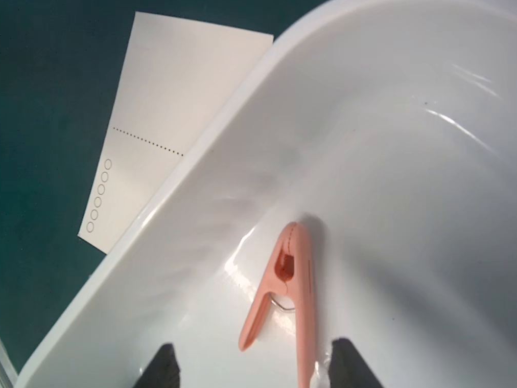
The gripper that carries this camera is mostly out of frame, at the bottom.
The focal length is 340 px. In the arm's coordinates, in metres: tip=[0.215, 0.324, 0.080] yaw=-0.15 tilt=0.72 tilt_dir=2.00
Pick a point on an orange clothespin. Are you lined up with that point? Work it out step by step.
Orange clothespin: pixel (288, 276)
Spot straight below the gripper: (303, 318)
Offset right in the image ≈ -0.006 m
Offset up in the image ≈ 0.015 m
Image right, in the arm's axes = (cos(yaw), sin(yaw)) = (cos(-0.15), sin(-0.15)) = (0.989, -0.149)
Image up, in the arm's axes = (-sin(yaw), cos(yaw)) = (0.149, 0.989)
Move = offset right × image right + offset up × image up = -0.006 × (0.989, -0.149) + 0.015 × (0.149, 0.989) = (-0.004, 0.016) m
Target = tip + move = (0.215, 0.324) + (-0.004, 0.016) = (0.211, 0.340) m
Distance to move = √((-0.004)² + 0.016²) = 0.016 m
Lined up (within 0.02 m)? 0.016 < 0.02, so yes
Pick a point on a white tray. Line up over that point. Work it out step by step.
White tray: pixel (507, 174)
Spot straight below the gripper: (303, 318)
Offset right in the image ≈ 0.074 m
Offset up in the image ≈ 0.054 m
Image right, in the arm's axes = (cos(yaw), sin(yaw)) = (cos(-0.15), sin(-0.15)) = (0.989, -0.149)
Image up, in the arm's axes = (-sin(yaw), cos(yaw)) = (0.149, 0.989)
Move = offset right × image right + offset up × image up = 0.074 × (0.989, -0.149) + 0.054 × (0.149, 0.989) = (0.081, 0.042) m
Target = tip + move = (0.215, 0.324) + (0.081, 0.042) = (0.296, 0.366) m
Distance to move = √(0.081² + 0.042²) = 0.091 m
Lined up before moving (within 0.02 m)? 0.091 ≥ 0.02, so no
